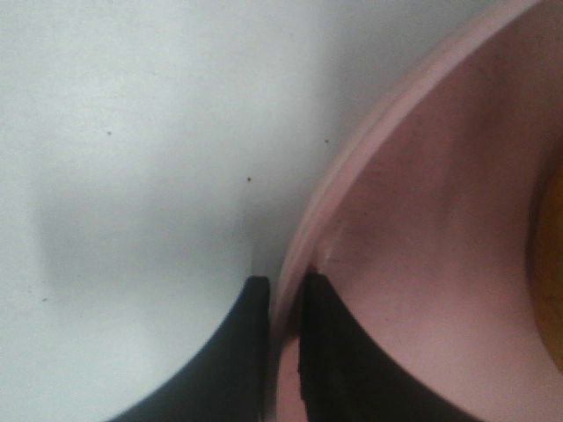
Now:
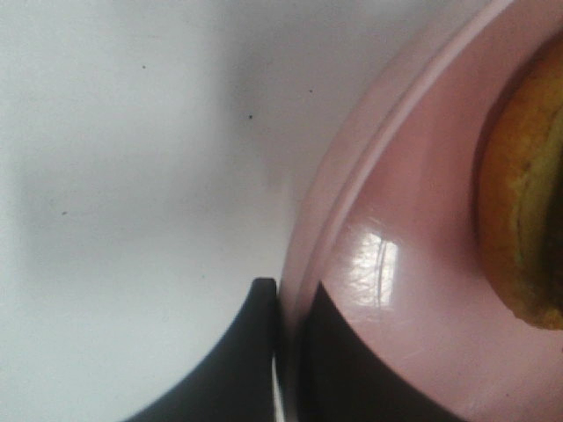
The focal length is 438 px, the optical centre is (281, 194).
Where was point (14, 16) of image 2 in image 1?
out of view
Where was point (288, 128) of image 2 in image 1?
[315, 187]
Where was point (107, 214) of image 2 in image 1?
[92, 303]
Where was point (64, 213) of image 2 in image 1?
[43, 303]
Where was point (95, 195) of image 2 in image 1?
[74, 283]
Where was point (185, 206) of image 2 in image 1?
[185, 289]
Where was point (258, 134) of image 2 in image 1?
[272, 197]
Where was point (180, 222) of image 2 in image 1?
[182, 309]
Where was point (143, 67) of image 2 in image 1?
[111, 129]
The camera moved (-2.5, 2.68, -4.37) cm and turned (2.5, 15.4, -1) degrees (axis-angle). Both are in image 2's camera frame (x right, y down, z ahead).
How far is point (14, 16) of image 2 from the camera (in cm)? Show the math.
In image 1: out of view, so can't triangulate
Depth ≈ 12.0 cm
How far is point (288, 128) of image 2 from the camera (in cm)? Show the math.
In image 1: (315, 187)
Lens distortion: small
With the camera's turn undone = (315, 187) rotated by (-2.5, -15.4, 1) degrees = (196, 206)
Shift in x = 196 - 288 = -92 px
Pixels from centre = 196 - 281 = -85 px
Depth = (focal length * move right - pixels from centre * move ahead) / shift = (438 * (-2.5) - (-85) * (-4.37)) / (-92) = (-1095 - 371.45) / (-92) = -1466.45 / (-92) = 15.9 cm
